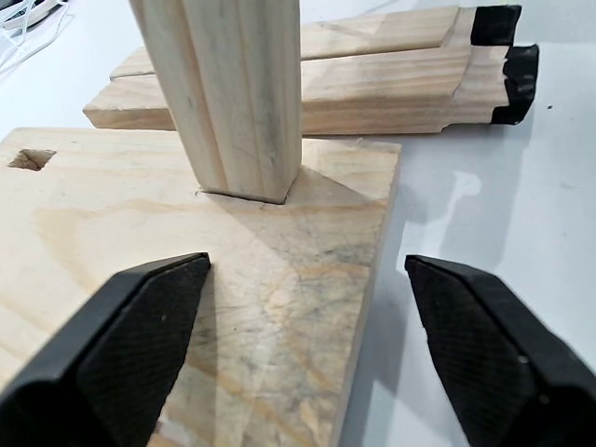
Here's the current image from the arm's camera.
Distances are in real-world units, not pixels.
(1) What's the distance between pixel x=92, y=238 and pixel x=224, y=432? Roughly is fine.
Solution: 4 in.
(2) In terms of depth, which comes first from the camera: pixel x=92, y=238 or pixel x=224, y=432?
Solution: Pixel x=224, y=432.
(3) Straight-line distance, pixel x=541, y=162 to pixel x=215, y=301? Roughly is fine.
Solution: 6 in.
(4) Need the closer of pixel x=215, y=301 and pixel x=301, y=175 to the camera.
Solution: Pixel x=215, y=301.
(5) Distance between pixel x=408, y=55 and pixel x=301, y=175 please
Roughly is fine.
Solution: 4 in.
